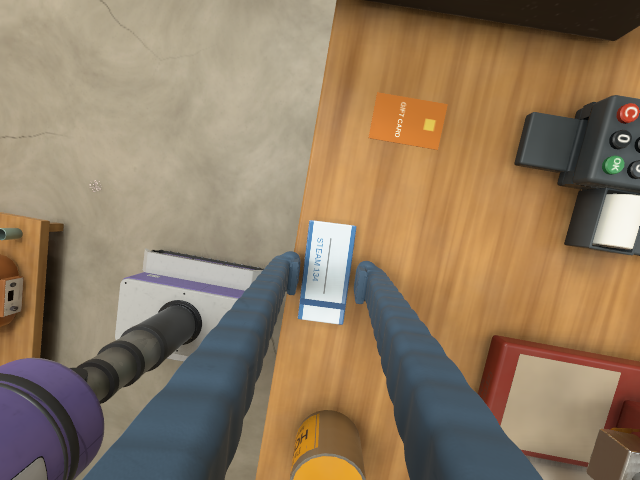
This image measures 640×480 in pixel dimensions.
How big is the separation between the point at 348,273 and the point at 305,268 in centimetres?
5.5

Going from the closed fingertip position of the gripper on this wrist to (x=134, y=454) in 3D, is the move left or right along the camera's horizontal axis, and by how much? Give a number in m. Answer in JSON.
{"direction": "left", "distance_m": 0.048}

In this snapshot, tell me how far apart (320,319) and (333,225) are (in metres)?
0.12

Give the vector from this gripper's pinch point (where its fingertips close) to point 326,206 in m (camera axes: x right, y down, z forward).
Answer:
(-0.001, -0.087, 0.005)

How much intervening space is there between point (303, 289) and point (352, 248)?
3.22 inches

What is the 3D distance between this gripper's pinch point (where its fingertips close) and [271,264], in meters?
0.08

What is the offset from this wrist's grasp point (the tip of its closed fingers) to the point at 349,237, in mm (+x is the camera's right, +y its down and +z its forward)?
(28, -48, 3)

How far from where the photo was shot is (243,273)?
1118 millimetres

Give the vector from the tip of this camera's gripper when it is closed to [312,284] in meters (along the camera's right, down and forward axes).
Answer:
(-0.018, 0.012, 0.010)

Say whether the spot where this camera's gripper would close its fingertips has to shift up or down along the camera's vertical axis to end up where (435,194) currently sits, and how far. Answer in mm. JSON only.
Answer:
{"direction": "up", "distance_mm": 101}

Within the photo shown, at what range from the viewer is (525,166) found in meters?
0.29

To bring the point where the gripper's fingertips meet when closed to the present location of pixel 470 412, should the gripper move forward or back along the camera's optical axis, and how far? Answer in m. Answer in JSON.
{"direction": "back", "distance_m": 0.225}

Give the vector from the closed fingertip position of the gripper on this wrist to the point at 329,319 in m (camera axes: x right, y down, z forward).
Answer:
(0.003, 0.058, 0.013)

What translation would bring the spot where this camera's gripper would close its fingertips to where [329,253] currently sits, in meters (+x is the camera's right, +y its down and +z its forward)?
(0.003, -0.028, 0.005)

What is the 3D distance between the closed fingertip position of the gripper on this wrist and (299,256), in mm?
44

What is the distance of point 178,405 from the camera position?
0.210 feet

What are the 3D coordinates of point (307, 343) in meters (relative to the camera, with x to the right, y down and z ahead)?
(-0.017, 0.138, 0.322)

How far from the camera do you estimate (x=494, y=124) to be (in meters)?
0.29

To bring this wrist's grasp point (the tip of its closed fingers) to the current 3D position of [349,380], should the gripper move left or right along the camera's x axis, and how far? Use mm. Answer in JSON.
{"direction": "right", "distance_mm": 31}

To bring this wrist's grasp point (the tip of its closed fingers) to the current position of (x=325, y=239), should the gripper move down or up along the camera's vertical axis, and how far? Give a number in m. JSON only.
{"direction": "up", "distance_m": 0.046}
